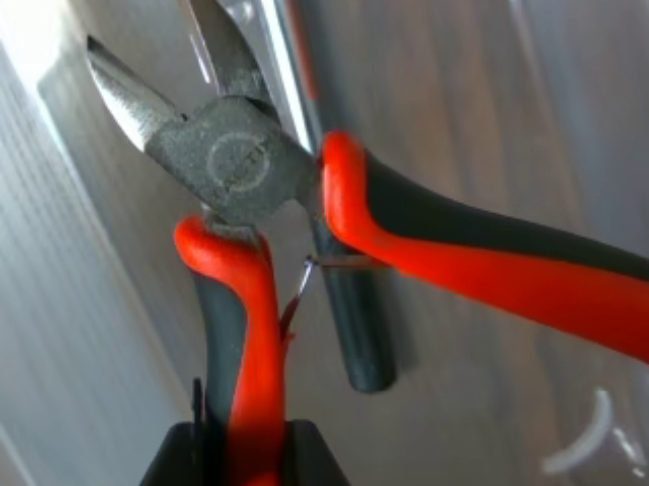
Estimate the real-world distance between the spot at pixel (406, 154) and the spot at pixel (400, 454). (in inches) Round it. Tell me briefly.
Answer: approx 5 inches
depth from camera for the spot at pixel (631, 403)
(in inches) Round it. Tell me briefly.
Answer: 10 inches.
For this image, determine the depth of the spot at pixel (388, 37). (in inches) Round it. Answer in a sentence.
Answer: It's 8 inches away.
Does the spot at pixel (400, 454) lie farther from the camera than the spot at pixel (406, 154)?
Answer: yes
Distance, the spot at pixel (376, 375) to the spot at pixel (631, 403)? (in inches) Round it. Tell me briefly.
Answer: About 4 inches.
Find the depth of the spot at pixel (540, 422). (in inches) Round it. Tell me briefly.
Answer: Approximately 10 inches.
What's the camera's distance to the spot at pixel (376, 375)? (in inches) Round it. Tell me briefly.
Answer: Depth: 10 inches.
